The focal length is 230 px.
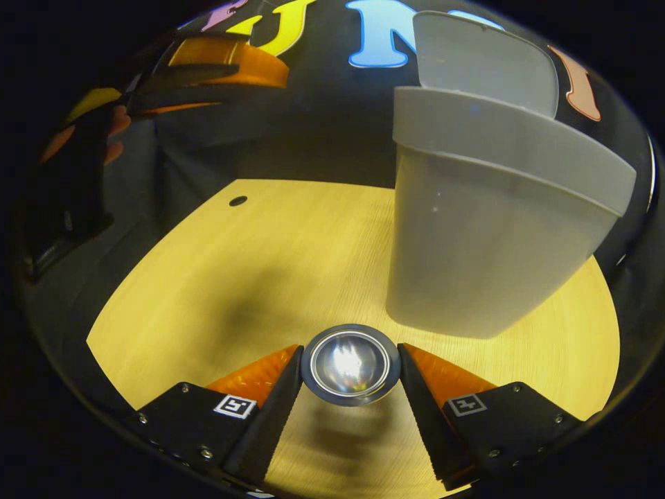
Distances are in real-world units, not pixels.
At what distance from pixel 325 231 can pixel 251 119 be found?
17.57 inches

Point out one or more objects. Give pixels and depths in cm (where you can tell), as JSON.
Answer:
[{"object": "pop can", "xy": [352, 364], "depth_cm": 12.2}, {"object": "raised lid", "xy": [483, 62]}, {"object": "light wooden table", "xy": [264, 263], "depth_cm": 38.9}]

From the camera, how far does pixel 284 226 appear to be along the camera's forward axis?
0.468m

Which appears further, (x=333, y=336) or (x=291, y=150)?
(x=291, y=150)

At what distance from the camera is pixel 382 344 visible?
12.9 cm

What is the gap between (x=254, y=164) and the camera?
62.7 cm

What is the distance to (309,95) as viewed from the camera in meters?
0.410

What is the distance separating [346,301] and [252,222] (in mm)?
307

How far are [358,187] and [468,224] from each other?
0.468 meters

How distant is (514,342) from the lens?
8.98 inches

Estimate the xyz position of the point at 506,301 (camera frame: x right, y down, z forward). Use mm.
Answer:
(187, 63, 178)

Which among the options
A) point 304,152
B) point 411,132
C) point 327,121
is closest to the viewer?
point 411,132

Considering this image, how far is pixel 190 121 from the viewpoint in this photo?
0.491m

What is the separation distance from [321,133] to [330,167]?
11.4 cm

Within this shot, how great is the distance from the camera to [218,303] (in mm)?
328

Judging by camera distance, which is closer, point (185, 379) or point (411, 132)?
point (411, 132)

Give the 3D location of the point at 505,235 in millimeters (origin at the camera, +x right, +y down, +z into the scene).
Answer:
(131, -14, 132)

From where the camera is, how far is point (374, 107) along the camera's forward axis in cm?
39.1
